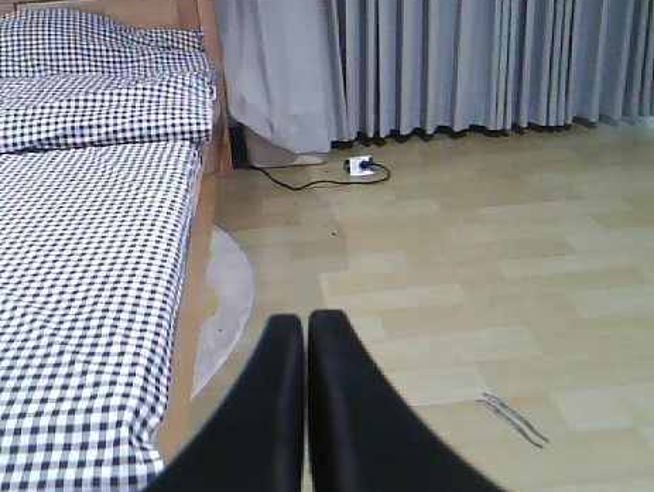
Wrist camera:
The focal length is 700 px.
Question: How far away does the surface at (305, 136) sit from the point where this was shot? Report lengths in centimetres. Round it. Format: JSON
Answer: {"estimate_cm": 277}

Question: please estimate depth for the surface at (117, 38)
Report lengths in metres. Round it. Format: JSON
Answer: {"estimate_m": 2.35}

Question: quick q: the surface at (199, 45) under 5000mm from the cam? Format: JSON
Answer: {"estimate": true}

